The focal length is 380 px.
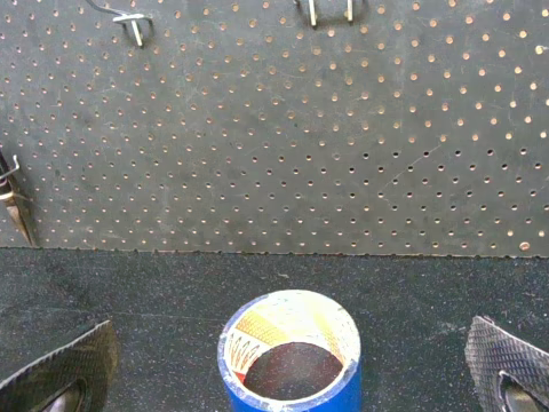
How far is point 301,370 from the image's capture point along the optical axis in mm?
267

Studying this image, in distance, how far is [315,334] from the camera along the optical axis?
0.275 m

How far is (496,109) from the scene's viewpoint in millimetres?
284

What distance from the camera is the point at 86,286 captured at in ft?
1.280

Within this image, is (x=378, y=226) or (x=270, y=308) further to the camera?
(x=378, y=226)

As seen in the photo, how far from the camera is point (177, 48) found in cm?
32.6

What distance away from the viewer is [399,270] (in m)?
0.342

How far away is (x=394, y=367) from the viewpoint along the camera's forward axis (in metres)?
0.256

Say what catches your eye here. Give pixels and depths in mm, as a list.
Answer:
- blue tape roll (289,351): 282 mm

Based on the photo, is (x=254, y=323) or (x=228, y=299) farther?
(x=228, y=299)

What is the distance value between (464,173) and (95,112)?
1.145 ft

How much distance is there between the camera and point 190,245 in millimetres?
415

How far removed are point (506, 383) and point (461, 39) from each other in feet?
0.875

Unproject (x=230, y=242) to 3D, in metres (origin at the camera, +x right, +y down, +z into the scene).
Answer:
(-0.046, 0.038, 0.401)

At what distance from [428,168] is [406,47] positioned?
0.101 metres

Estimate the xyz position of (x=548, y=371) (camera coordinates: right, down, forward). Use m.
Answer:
(0.052, 0.032, 0.068)

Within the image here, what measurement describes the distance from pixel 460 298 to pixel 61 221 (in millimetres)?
428

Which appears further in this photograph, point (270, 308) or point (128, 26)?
point (128, 26)
